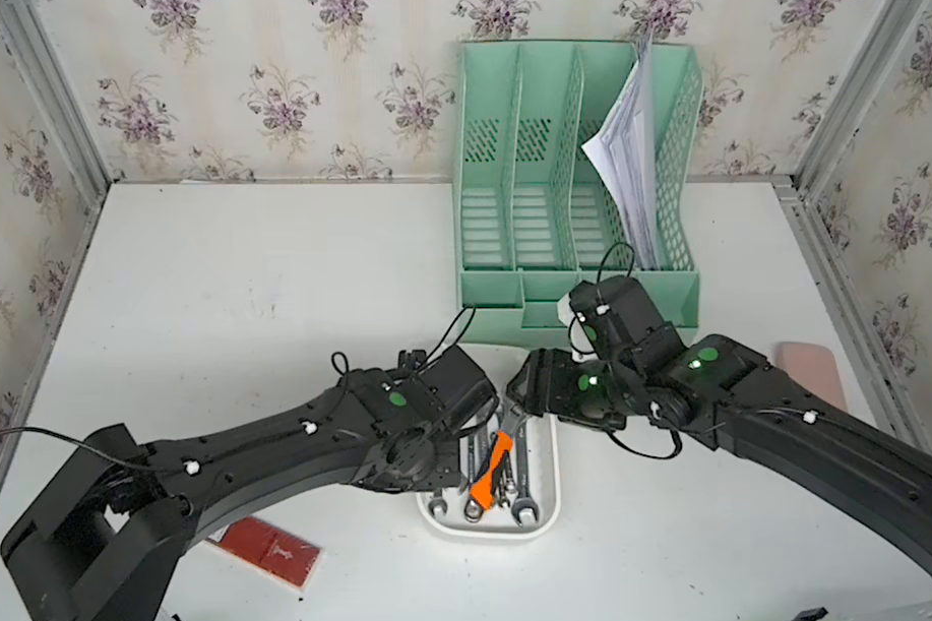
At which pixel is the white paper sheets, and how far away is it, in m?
(621, 143), 0.909 m
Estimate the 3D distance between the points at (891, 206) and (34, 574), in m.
1.133
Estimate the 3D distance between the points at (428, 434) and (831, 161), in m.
0.945
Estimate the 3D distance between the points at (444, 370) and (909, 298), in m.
0.763
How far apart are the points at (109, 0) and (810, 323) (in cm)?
109.1
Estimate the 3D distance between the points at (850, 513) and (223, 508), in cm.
42.1
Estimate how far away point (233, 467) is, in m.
0.493
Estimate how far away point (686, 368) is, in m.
0.597
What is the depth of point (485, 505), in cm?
86.9
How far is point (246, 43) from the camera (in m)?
1.070
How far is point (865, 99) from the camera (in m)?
1.119
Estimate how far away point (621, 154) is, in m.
0.917
